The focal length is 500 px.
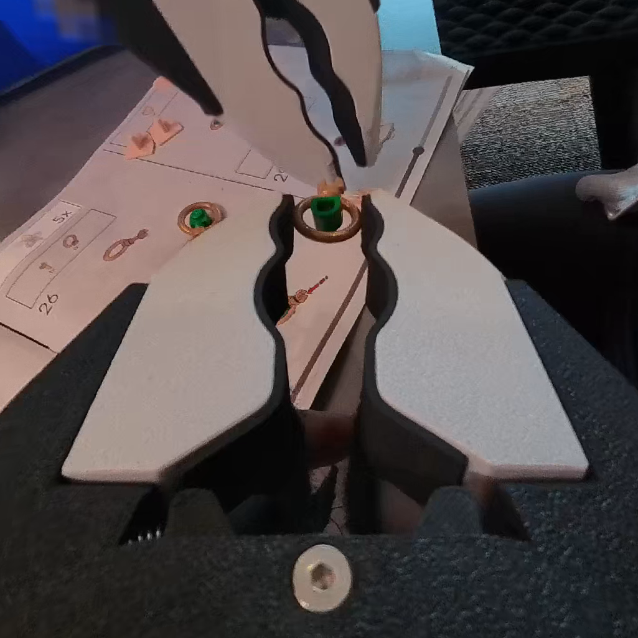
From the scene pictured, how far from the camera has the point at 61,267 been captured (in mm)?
228

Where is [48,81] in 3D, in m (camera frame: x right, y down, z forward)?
(-0.181, -0.162, 0.312)

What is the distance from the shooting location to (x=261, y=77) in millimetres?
151

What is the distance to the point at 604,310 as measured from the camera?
0.916 feet

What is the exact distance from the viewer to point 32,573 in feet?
0.20

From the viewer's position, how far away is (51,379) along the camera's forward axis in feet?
0.26

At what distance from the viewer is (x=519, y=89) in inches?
42.62

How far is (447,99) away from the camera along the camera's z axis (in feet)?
0.71

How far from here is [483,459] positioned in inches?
2.69

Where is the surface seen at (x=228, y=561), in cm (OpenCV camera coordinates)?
(-0.9, 2.3, 5.7)

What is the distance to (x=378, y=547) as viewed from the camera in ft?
0.19

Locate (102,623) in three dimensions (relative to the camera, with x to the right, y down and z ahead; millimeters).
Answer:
(-20, 27, 53)
